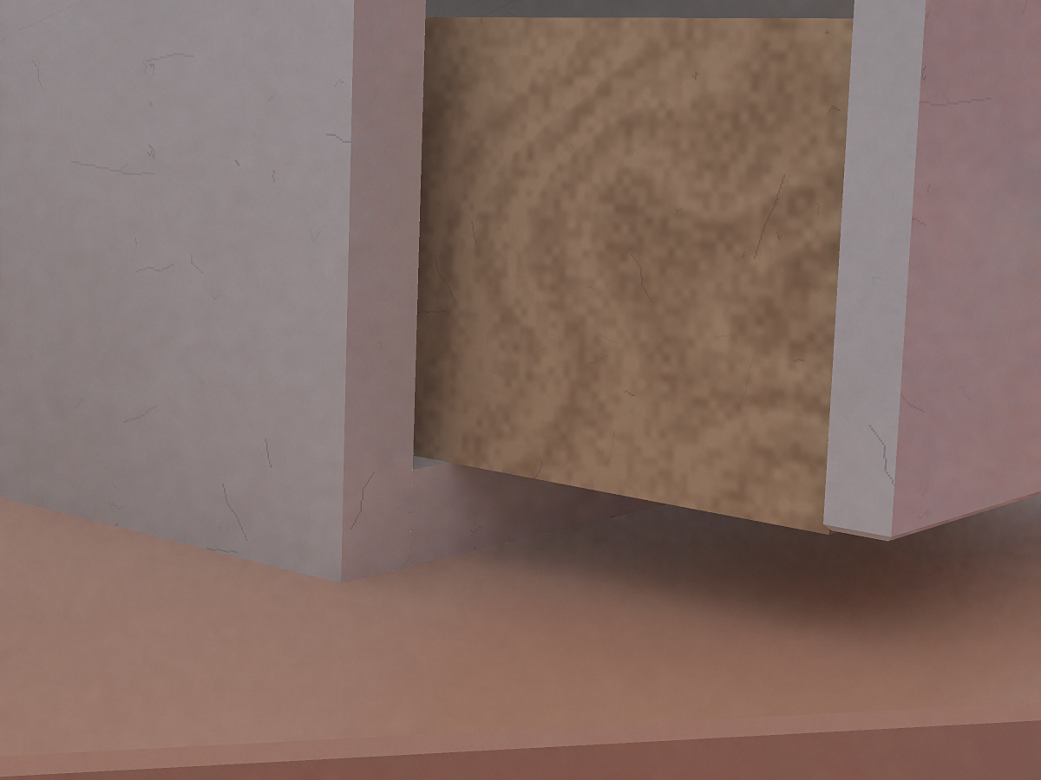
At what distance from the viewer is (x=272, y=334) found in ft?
1.136

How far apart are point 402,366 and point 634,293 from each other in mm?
45

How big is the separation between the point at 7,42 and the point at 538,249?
0.121 metres

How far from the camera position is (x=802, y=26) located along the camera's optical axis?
0.306 metres

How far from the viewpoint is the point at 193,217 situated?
35.6cm

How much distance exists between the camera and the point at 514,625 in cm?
31.8

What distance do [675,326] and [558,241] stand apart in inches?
1.11

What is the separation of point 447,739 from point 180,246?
0.133m

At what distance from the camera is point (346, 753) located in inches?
10.16

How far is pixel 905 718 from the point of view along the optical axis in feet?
0.917

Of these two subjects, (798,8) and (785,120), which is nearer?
(785,120)

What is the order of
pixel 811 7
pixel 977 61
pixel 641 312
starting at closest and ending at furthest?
pixel 977 61
pixel 641 312
pixel 811 7

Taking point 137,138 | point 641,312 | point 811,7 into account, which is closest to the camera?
point 641,312

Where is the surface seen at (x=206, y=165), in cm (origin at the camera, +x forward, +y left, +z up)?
(35.3, 5.6, 4.0)

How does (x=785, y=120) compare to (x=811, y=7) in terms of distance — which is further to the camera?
(x=811, y=7)

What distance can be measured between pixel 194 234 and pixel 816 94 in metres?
0.119

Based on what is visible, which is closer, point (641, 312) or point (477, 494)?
point (641, 312)

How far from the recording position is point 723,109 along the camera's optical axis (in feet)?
1.038

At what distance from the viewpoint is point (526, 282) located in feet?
1.134

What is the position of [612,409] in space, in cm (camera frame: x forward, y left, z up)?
(33.6, -1.6, -0.3)

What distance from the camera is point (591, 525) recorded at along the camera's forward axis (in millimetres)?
394

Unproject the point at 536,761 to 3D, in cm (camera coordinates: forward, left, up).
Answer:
(26.5, -0.2, -5.0)

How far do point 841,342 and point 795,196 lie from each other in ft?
0.081
